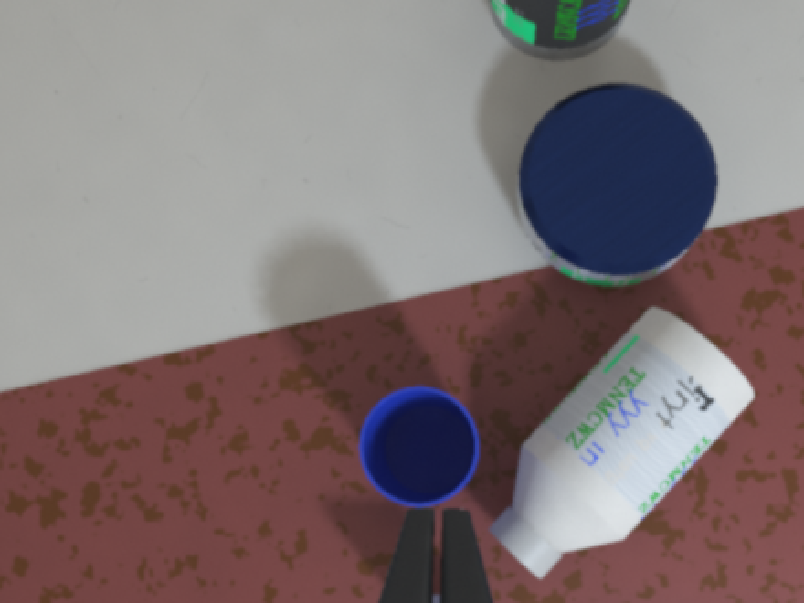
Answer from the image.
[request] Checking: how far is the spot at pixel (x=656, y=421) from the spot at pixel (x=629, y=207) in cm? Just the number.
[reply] 9.5
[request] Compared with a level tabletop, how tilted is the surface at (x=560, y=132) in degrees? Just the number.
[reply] 0
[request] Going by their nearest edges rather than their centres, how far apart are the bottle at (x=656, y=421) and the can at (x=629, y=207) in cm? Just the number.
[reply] 1.5
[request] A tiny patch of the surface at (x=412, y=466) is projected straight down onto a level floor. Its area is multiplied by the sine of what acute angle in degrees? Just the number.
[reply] 90
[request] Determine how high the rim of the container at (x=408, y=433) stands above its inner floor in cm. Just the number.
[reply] 6.3
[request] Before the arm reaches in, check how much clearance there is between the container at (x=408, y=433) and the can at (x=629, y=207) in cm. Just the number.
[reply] 7.7
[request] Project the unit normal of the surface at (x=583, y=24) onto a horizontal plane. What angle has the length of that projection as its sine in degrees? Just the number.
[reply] 90
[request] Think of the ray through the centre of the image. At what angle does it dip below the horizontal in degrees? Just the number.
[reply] 80
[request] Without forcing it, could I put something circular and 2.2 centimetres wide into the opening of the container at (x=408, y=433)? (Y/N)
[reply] Y
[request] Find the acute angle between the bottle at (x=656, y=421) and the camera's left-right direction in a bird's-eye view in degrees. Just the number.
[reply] 47
